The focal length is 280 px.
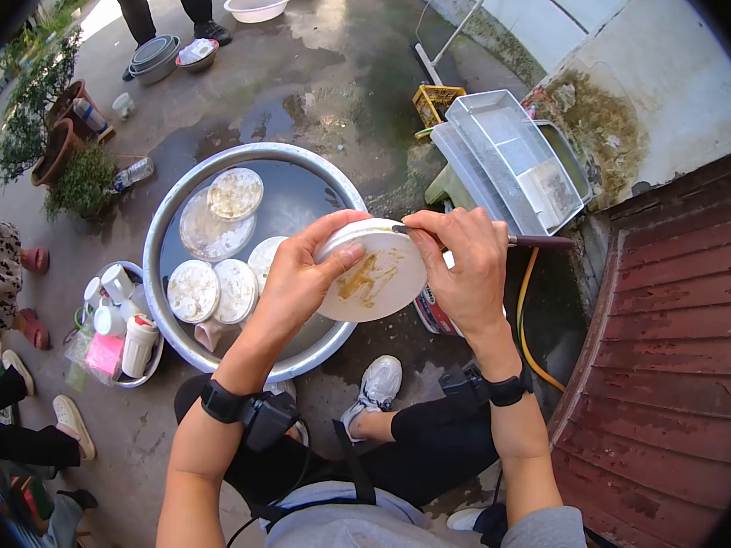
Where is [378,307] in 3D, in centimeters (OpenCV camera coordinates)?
(1.6, 4.1, 34.3)

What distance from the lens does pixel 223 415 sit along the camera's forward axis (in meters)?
0.208

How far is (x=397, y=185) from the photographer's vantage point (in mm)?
809

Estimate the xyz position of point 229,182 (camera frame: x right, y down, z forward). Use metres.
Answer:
(-0.334, -0.229, 0.612)

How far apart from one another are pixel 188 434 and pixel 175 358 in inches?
21.55

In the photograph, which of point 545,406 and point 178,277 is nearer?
point 178,277

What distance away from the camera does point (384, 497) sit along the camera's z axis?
0.359 meters

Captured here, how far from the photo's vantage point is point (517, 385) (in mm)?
242

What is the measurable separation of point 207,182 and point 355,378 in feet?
2.103

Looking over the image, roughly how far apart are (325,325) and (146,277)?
1.488 feet

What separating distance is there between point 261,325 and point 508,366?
23.8 cm

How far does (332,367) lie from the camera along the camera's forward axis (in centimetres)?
70.5

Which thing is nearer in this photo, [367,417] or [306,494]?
[306,494]

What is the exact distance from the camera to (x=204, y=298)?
563mm

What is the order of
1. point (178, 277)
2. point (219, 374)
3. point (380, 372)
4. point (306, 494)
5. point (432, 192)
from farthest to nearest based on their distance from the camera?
point (432, 192), point (380, 372), point (178, 277), point (306, 494), point (219, 374)

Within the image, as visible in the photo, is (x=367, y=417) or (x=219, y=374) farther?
(x=367, y=417)

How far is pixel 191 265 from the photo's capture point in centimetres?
56.9

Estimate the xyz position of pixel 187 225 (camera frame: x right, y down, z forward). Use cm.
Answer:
(-43.2, -12.1, 57.6)

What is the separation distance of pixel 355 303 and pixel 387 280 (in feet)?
0.157

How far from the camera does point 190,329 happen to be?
55.3 centimetres

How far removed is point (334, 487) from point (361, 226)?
0.408 m

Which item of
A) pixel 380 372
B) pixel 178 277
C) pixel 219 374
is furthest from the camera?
pixel 380 372

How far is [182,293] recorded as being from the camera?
557 mm
